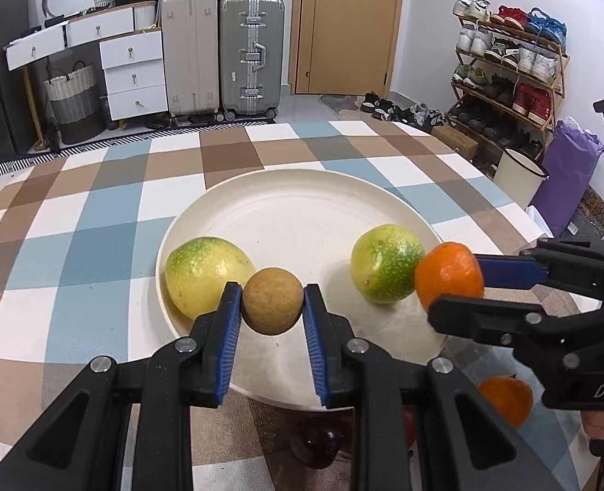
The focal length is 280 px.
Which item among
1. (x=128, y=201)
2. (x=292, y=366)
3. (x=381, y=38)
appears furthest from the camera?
(x=381, y=38)

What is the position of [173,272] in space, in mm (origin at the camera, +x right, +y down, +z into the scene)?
(-64, 15, 132)

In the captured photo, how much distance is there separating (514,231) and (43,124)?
2210mm

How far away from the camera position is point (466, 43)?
104.4 centimetres

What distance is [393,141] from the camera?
0.384m

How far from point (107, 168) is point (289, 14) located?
1938mm

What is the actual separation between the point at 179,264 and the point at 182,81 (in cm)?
149.8

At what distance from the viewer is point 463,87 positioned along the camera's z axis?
1218mm

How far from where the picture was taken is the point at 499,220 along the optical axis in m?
0.276

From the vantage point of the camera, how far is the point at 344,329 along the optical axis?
9.6cm

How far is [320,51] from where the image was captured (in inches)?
69.24

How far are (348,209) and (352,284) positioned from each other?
0.077 meters

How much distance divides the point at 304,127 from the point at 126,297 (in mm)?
322

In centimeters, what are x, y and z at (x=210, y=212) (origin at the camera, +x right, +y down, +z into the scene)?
(-6.9, -2.4, 20.6)

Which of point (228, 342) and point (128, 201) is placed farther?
point (128, 201)

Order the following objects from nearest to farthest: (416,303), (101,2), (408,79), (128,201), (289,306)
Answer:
(289,306)
(416,303)
(128,201)
(101,2)
(408,79)

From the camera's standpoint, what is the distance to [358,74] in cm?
198.5

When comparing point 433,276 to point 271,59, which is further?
point 271,59

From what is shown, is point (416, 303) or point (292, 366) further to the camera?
point (416, 303)

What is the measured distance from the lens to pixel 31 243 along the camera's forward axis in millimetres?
171

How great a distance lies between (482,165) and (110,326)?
1.701 metres

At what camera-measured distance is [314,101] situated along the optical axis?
1877mm

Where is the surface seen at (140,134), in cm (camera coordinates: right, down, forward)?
(-88.9, -60.2, 128.9)
